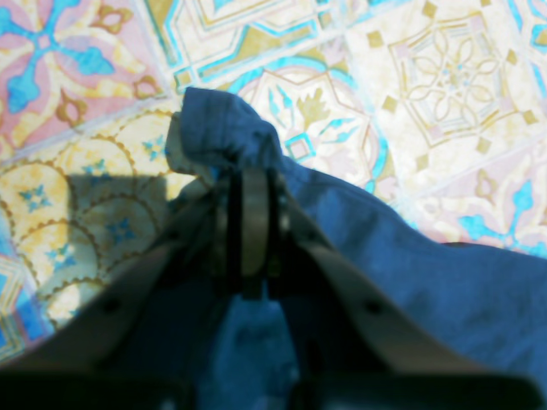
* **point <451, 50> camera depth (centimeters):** 16.4
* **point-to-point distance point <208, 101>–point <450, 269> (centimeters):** 14.0
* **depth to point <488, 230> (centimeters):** 16.7
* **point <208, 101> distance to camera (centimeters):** 13.3
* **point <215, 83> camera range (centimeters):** 14.0
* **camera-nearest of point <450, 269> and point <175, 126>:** point <175, 126>
